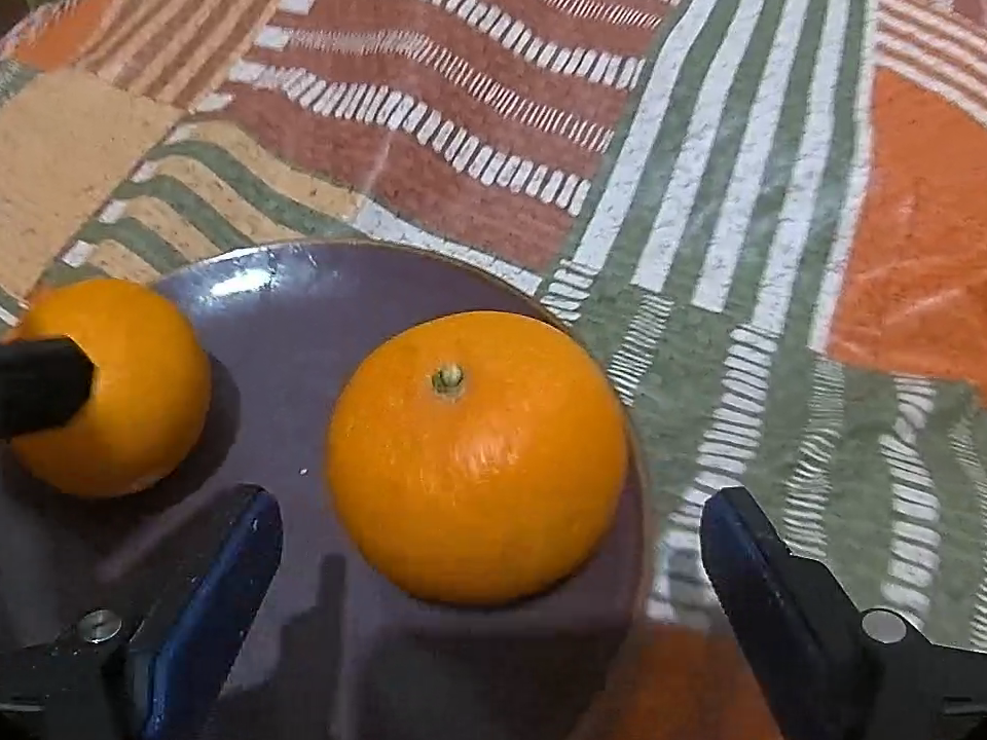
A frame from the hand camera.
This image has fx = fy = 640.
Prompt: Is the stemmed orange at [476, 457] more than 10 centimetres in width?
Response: No

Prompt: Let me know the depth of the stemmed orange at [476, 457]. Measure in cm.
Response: About 12.1 centimetres

